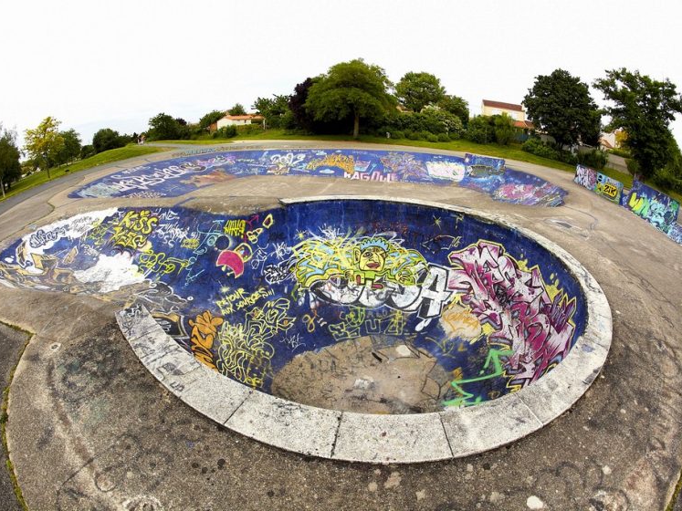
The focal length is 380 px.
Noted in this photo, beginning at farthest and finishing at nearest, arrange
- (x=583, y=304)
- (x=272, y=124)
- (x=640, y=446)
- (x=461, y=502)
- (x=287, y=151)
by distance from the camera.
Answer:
(x=272, y=124)
(x=287, y=151)
(x=583, y=304)
(x=640, y=446)
(x=461, y=502)

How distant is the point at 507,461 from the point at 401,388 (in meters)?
6.85

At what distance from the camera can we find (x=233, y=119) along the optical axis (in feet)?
227

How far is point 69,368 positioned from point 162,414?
2.70 meters

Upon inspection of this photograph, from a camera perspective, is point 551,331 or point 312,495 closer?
point 312,495

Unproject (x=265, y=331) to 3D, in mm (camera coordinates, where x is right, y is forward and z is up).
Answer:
(-2805, 13931, -2812)

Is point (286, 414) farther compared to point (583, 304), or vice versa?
point (583, 304)

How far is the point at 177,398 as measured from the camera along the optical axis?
22.6ft

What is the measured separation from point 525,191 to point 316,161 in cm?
1486

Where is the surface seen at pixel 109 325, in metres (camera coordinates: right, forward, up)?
(-5.50, 8.89, -1.65)

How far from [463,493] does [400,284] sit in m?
10.9

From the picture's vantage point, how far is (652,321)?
1022 cm

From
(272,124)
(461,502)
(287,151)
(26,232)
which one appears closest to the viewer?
(461,502)

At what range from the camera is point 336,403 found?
39.2ft

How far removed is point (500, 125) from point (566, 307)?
38885 mm

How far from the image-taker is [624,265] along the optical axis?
13.8 metres

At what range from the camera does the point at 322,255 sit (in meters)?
16.8

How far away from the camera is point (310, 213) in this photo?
57.1 ft

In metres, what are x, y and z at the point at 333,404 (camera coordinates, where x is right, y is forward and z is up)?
(-0.24, 11.92, -4.70)

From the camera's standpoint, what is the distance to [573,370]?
25.6 ft

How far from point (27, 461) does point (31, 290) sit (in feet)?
22.5

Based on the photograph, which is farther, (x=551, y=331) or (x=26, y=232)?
(x=26, y=232)

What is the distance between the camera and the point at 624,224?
1858 cm
